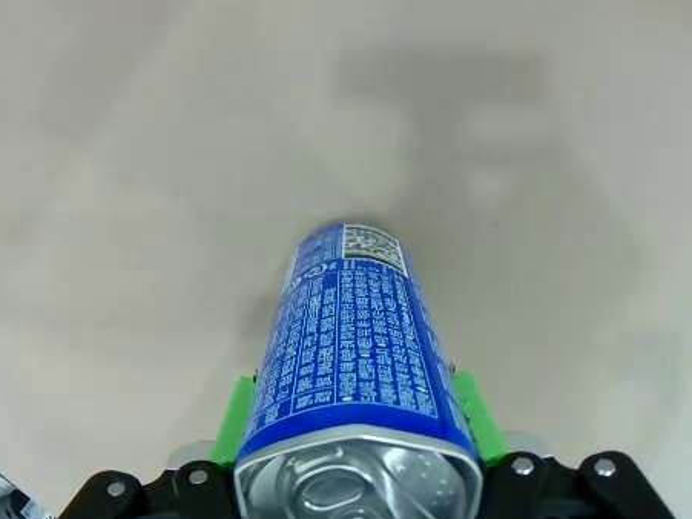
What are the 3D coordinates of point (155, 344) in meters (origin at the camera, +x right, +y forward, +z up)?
(-0.084, 0.237, -0.038)

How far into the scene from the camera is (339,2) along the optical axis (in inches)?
7.59

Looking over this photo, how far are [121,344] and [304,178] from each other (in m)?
0.114

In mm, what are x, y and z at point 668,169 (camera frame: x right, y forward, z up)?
(131, 200, 35)

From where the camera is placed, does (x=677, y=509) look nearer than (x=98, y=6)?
No

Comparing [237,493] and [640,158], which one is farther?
[640,158]

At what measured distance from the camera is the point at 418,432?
3.58 inches

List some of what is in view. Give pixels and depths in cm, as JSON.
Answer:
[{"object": "can", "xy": [358, 361], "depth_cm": 10.9}]

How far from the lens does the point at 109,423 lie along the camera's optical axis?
252 millimetres

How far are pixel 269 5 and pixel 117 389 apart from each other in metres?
0.184

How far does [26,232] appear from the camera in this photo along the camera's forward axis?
0.227 meters

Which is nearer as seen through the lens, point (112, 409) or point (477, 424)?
point (477, 424)

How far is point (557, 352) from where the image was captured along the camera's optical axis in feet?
0.737

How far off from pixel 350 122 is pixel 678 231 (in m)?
0.144

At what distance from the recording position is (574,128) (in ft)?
0.652

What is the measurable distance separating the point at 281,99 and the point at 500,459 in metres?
0.154

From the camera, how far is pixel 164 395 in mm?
244

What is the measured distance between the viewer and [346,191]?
212 millimetres
